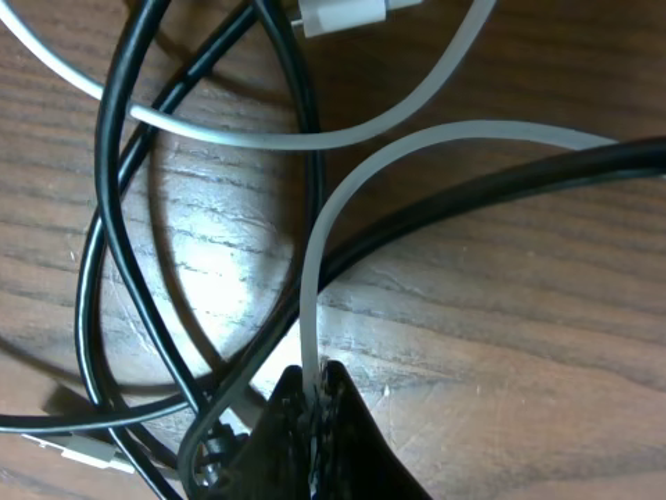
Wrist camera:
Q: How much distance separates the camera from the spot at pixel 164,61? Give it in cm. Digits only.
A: 10
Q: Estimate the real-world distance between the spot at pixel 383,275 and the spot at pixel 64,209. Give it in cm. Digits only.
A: 8
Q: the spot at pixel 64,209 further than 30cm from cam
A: nope
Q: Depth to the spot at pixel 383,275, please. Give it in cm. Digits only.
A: 12
